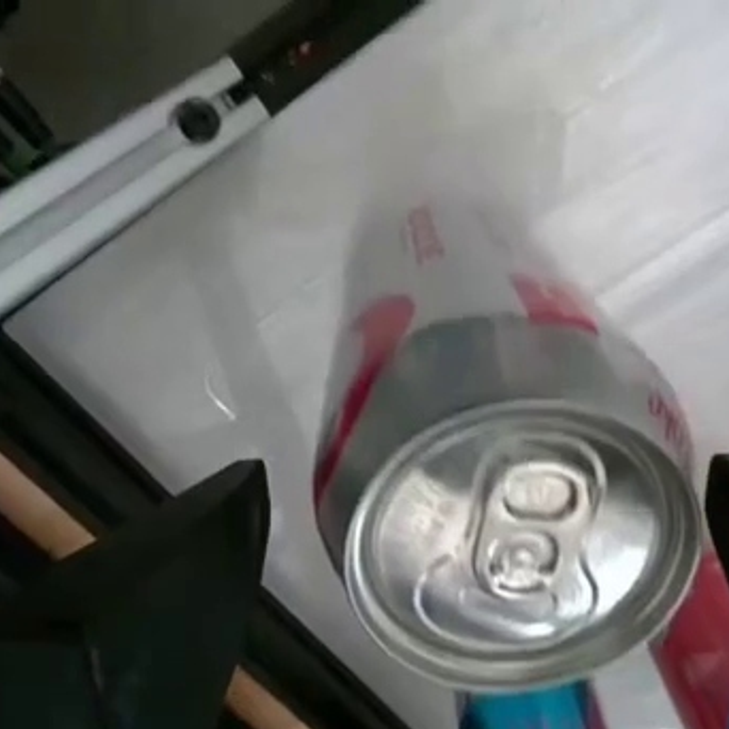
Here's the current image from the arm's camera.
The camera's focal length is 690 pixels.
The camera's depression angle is 67°.
